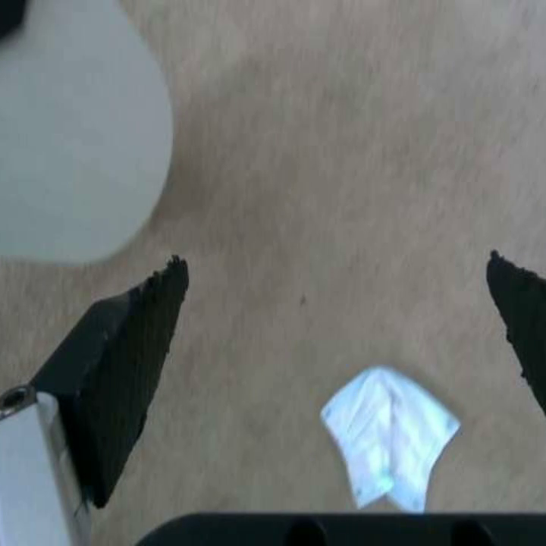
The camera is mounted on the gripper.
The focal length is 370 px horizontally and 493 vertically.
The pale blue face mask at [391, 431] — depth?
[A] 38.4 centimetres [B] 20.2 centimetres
[A] 38.4 centimetres
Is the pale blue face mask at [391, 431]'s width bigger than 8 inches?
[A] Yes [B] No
[B] No
